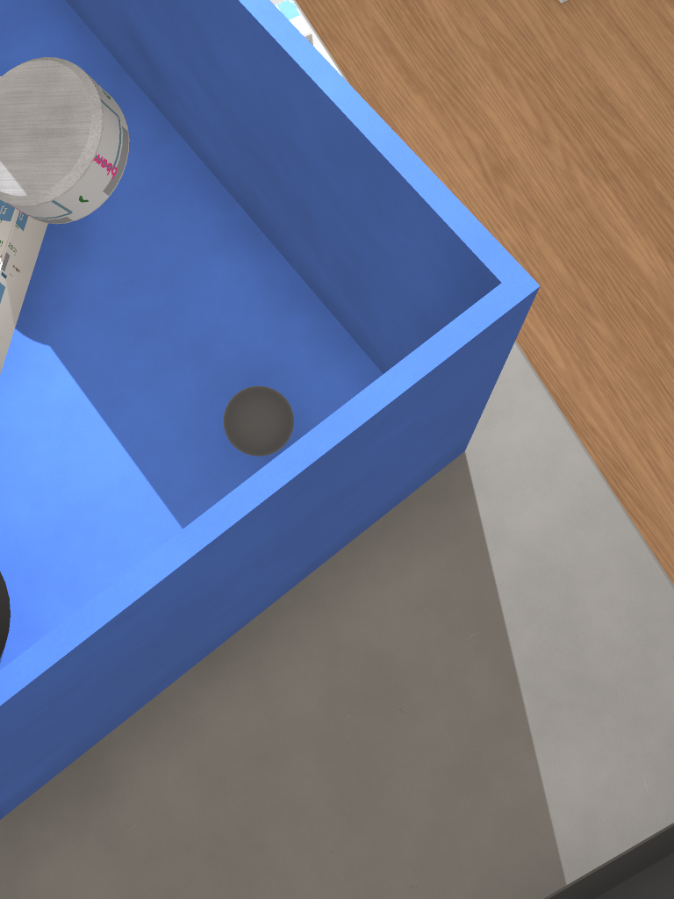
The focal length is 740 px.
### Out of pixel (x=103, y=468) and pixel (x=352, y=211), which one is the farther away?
pixel (x=103, y=468)

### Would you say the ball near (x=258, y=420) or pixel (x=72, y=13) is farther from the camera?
pixel (x=72, y=13)

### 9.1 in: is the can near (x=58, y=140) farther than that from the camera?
yes

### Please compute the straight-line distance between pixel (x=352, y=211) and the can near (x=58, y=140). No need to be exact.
8 in

